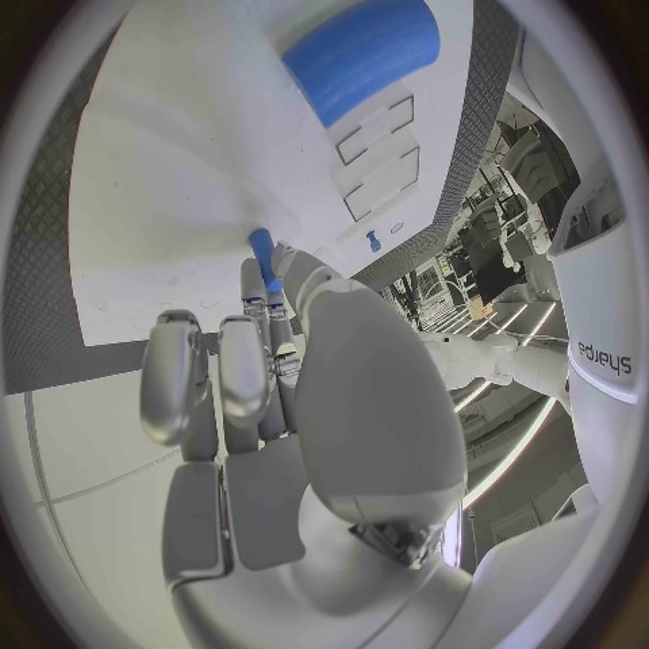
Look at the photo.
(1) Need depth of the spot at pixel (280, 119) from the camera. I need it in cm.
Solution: around 7.3cm
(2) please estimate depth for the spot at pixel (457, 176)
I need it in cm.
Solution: around 18.0cm
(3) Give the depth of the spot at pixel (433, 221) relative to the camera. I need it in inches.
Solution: around 11.4in
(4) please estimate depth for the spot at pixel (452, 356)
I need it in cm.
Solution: around 35.5cm
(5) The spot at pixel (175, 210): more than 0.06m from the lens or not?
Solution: yes
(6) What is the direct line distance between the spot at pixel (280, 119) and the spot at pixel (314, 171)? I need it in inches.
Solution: around 1.7in
